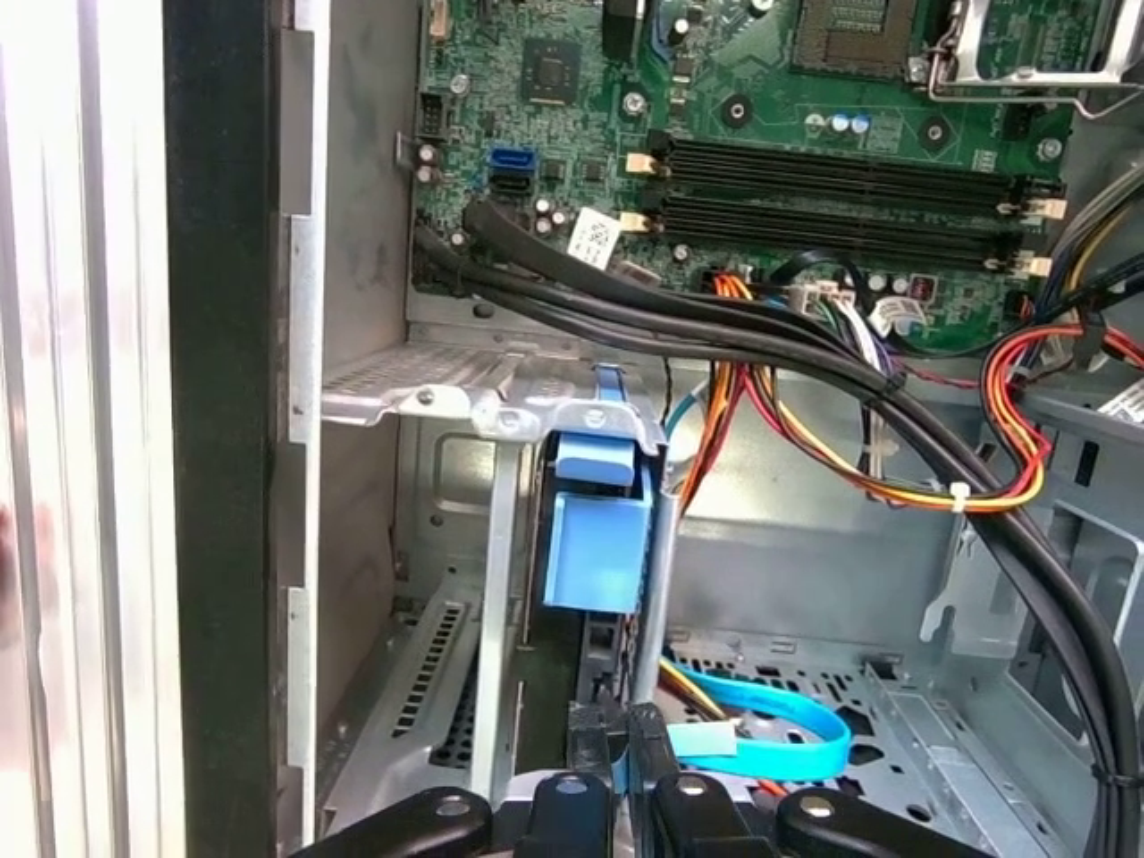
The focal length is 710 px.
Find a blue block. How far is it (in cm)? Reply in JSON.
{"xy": [597, 549], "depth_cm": 15.7}
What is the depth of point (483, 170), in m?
0.271
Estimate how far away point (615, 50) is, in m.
0.230
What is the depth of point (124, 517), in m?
0.141
